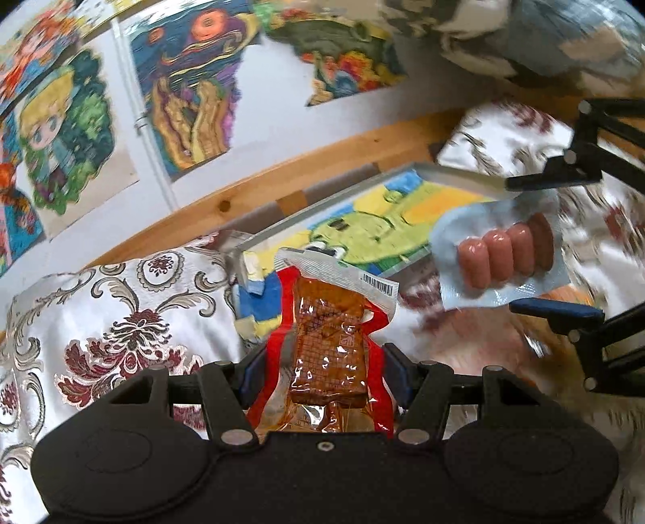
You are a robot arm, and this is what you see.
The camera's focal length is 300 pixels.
Looking through the camera, the spot at (201, 118) is about 46 cm away.
Measured from the camera, the spot at (571, 243) is 25 cm away.
The camera sees the spot at (201, 333) at a depth of 27 cm.
In the real scene, the spot at (346, 258) and the spot at (571, 243) are separated by 28 cm, point to point.
In this image, the depth of the spot at (326, 102) is roughly 51 cm.
